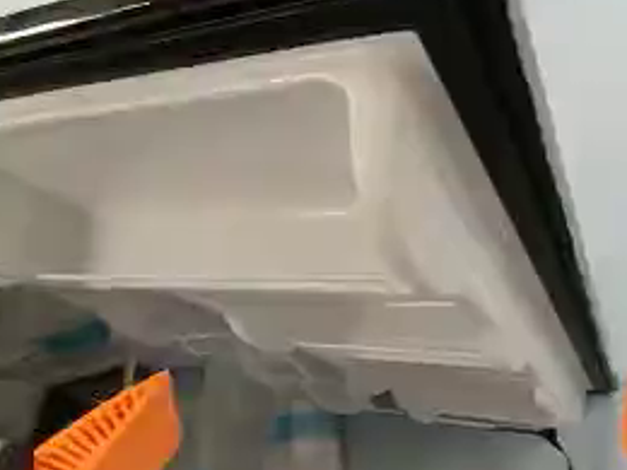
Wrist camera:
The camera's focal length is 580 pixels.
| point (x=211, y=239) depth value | 0.394 m |
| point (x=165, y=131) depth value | 0.311 m |
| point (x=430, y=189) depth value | 0.259 m |
